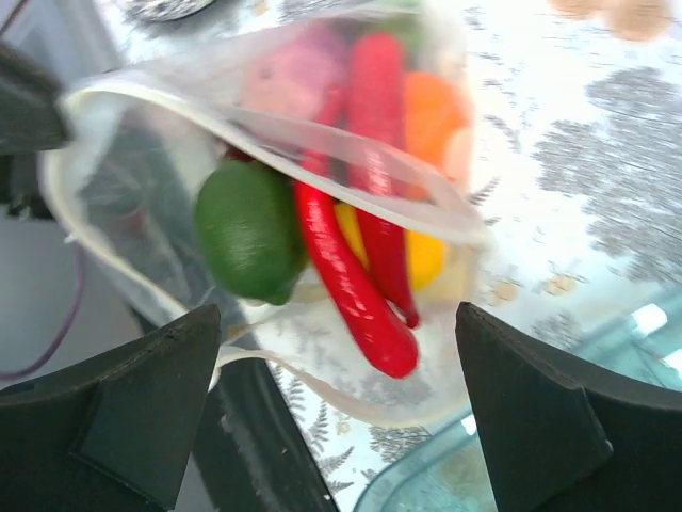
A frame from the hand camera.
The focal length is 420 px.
**gripper close to the green fruit at pixel (245, 210): should it move right or left to line up?**
left

**In the picture, would the lemon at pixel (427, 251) be moved right or left to get to the green fruit at pixel (245, 210)?**
left

